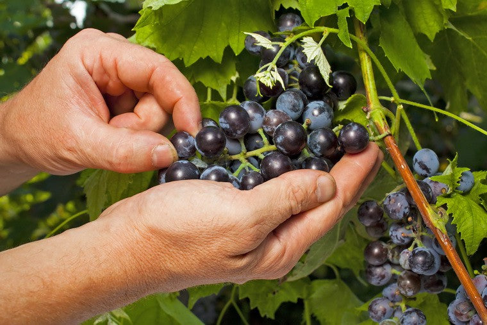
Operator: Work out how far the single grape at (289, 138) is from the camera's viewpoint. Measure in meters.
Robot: 0.526 m.
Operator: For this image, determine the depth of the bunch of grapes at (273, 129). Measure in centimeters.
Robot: 54.5 cm.
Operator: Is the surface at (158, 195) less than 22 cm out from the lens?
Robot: No.
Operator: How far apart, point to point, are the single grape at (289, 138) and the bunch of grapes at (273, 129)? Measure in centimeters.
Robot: 2.2 cm.
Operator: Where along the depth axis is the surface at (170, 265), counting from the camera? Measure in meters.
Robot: 0.533 m.
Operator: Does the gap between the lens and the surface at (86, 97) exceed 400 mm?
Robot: Yes.
